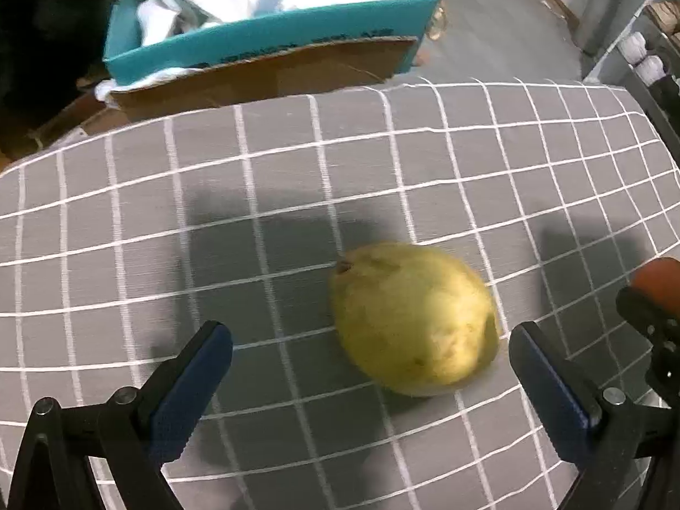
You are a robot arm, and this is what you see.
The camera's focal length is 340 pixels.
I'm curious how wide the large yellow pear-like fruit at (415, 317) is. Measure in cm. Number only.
6.2

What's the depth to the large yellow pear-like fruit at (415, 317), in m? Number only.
0.115

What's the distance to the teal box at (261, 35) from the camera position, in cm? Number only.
26.7

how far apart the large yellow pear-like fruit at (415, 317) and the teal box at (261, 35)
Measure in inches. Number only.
11.1

